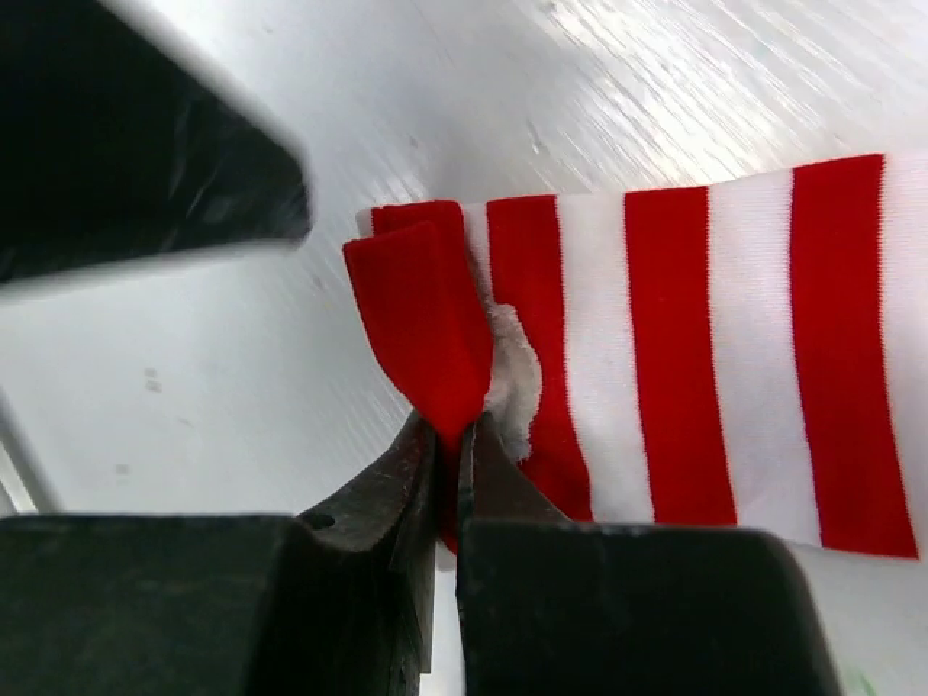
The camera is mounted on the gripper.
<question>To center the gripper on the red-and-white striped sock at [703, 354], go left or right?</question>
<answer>right</answer>
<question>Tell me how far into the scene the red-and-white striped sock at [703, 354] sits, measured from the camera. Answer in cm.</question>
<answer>approx. 12.5 centimetres</answer>
